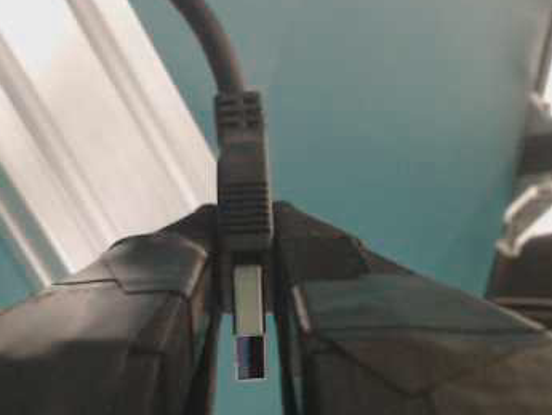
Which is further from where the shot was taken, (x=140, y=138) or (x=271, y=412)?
(x=271, y=412)

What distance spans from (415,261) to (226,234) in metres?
0.25

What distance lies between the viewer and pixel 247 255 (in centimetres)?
15.3

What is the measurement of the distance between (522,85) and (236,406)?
20.1 cm

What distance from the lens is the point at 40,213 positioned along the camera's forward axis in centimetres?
26.8

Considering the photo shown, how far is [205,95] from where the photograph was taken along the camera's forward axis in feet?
1.10

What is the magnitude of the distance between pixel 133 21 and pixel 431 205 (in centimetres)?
16.1

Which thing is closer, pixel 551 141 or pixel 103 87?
pixel 103 87

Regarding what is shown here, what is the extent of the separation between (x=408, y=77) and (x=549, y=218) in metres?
0.10

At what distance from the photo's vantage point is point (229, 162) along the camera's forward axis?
0.511 feet

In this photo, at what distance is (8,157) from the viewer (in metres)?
0.26

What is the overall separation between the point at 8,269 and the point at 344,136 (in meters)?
0.14

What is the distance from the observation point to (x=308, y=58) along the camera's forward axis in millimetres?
365

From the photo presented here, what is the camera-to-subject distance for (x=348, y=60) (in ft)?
1.24

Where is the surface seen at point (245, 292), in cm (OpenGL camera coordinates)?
(-0.5, -1.3, -15.3)

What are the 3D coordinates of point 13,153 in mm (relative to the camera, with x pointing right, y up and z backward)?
(-68, 14, -264)

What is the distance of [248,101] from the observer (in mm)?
160

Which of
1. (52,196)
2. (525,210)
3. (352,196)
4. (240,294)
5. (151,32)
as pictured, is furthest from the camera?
(525,210)

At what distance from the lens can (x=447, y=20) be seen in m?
0.41

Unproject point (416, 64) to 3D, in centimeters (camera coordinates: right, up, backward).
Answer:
(5.5, 5.6, -40.1)

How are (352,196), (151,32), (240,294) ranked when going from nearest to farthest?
(240,294)
(151,32)
(352,196)

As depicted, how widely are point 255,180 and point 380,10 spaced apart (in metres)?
0.25

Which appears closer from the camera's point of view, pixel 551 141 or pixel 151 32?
pixel 151 32
